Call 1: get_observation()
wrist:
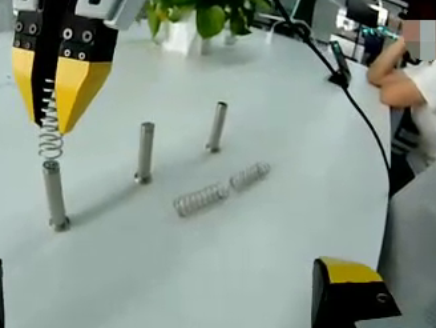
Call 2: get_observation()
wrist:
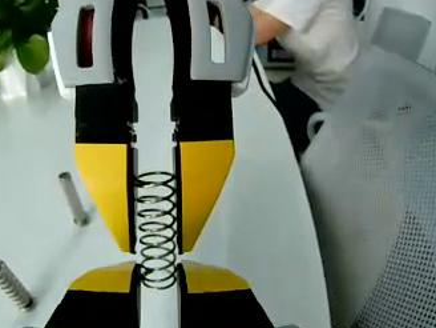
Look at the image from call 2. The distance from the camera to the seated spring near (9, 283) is 15 cm.
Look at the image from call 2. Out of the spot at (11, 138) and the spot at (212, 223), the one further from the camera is the spot at (11, 138).
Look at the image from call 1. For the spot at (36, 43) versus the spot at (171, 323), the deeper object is the spot at (171, 323).
